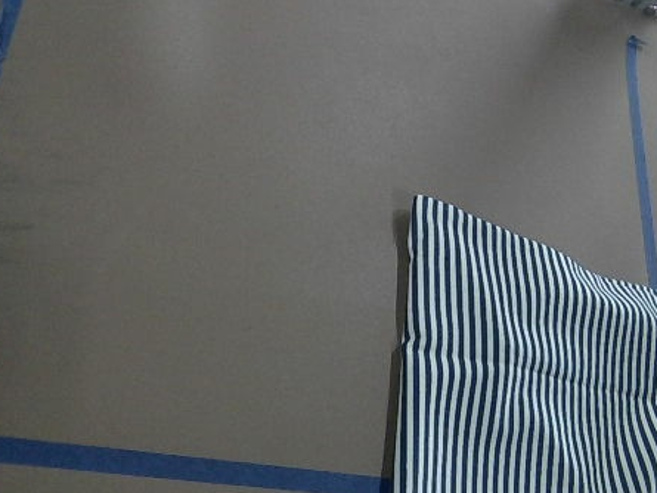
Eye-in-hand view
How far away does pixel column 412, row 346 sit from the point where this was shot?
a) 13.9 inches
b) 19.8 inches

a

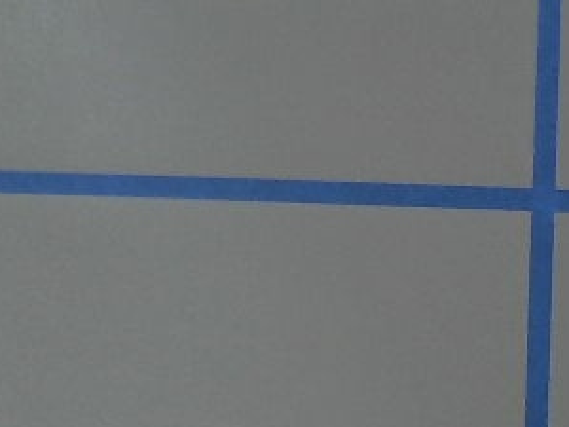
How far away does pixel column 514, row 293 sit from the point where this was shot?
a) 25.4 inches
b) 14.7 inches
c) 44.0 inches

b

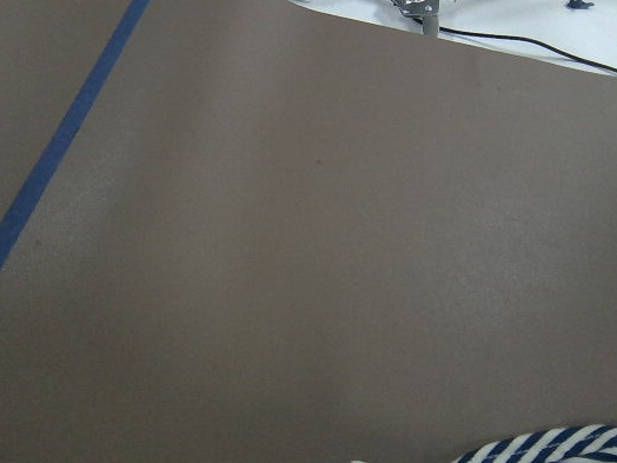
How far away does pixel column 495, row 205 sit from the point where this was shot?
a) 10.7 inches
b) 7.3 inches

a

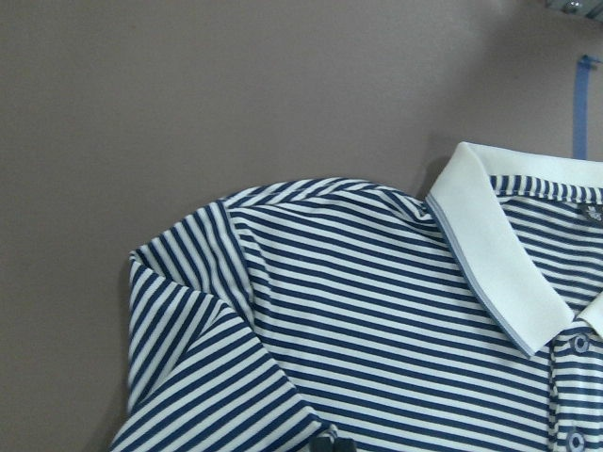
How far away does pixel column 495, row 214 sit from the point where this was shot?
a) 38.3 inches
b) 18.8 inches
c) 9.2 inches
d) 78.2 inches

c

